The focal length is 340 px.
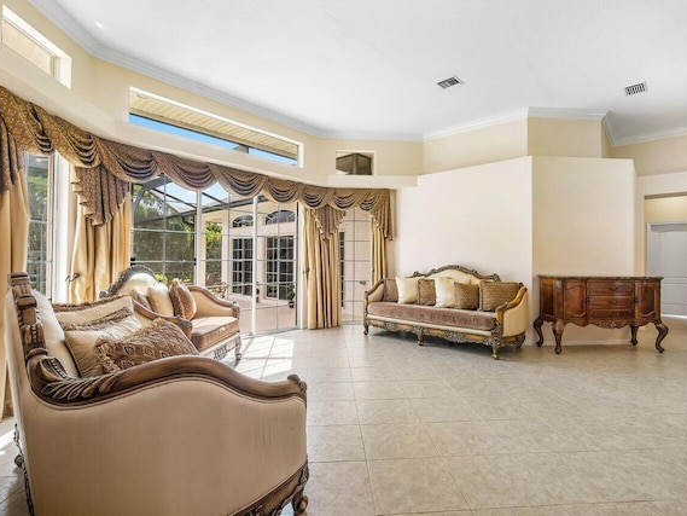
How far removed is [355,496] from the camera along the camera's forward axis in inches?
66.2

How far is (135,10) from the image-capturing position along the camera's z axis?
2.95 metres

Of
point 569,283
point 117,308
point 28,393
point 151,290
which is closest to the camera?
point 28,393

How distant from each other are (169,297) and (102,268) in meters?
0.70

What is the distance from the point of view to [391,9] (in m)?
2.85

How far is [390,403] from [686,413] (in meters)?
2.20

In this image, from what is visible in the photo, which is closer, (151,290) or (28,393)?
(28,393)

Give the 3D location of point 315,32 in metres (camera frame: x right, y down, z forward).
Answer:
(-0.25, -2.09, 3.17)

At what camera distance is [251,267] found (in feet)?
17.6

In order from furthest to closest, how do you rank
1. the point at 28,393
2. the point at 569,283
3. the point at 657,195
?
the point at 657,195, the point at 569,283, the point at 28,393

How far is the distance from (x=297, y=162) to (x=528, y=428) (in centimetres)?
473

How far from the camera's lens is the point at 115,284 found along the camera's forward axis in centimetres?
324

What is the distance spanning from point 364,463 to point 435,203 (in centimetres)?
436

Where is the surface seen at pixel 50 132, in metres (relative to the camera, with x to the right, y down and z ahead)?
(-2.38, -1.02, 2.87)

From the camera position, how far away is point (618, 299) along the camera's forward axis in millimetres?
4105

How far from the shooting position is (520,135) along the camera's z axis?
4865mm

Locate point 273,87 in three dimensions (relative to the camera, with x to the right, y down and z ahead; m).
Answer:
(-0.86, -2.12, 4.28)

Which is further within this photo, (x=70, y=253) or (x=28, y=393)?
(x=70, y=253)

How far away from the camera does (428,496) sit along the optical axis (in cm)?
166

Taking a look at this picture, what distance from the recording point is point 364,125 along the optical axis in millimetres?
5468

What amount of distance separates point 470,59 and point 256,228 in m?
3.67

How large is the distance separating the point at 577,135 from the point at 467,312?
314 centimetres

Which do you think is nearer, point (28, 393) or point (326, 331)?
point (28, 393)
